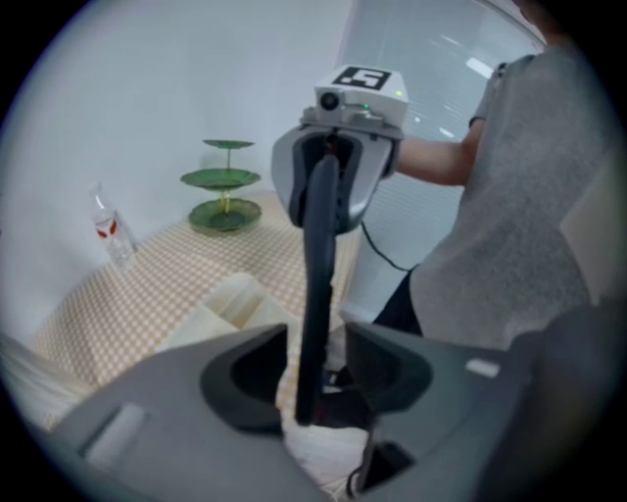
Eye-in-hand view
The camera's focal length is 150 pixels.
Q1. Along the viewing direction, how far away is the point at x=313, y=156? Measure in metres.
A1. 0.123

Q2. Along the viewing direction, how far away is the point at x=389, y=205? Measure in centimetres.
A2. 66.8

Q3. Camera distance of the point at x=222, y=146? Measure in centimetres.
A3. 34.7

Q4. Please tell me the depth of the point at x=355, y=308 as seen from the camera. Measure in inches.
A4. 44.0

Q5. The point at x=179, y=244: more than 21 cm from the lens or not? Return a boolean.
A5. true

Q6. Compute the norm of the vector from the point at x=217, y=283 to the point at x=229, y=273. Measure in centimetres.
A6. 4.0

